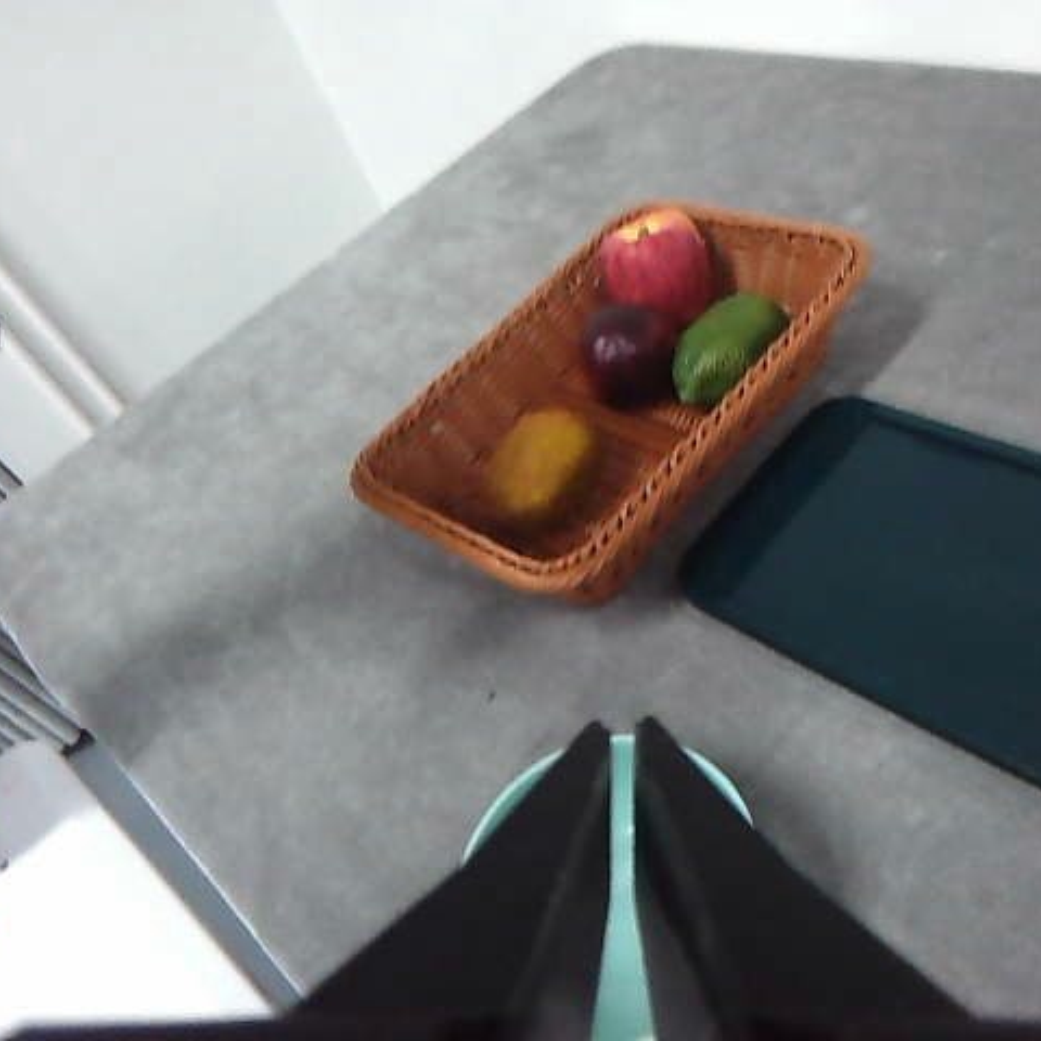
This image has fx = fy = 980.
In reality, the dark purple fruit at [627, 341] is 5 cm wide.
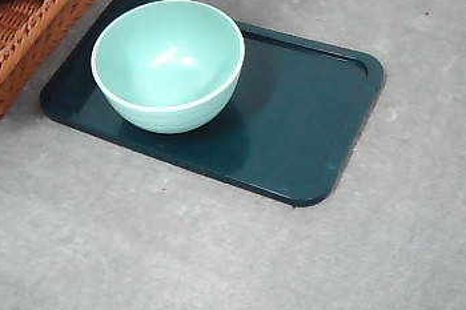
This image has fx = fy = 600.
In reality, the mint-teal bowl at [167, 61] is 12 cm wide.
